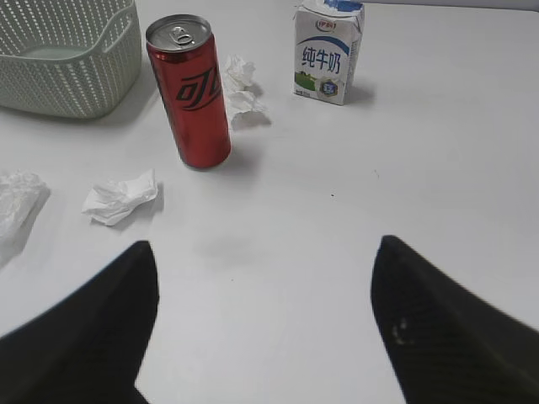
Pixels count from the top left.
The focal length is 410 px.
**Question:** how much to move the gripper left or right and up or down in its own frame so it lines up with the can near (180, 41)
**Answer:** The gripper should go 6.4 cm left and 4.2 cm up.

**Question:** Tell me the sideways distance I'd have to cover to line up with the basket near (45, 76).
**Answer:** That's 21.7 cm left.

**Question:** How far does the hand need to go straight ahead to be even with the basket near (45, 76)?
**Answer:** 33.6 cm along the approach axis.

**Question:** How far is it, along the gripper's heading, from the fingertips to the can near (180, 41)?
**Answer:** That'd be 25.1 cm.

